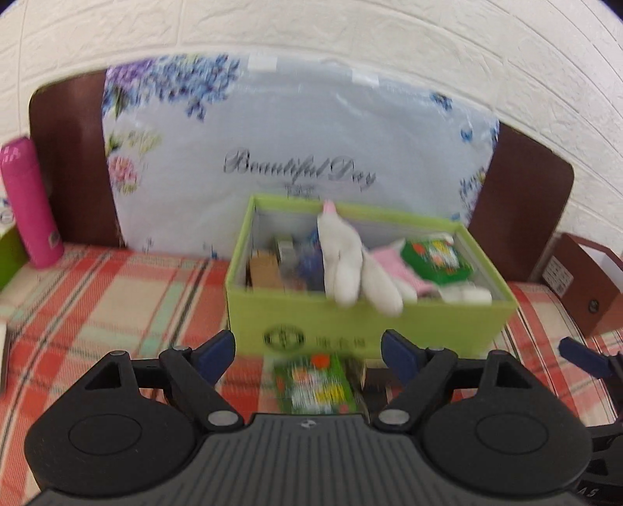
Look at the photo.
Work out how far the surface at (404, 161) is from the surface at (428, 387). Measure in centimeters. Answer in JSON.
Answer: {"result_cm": 29.1}
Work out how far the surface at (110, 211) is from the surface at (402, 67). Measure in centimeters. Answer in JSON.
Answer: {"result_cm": 41.0}
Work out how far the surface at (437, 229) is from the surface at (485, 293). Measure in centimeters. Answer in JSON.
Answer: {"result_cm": 12.8}
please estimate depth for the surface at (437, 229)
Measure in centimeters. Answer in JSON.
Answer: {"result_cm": 35.5}
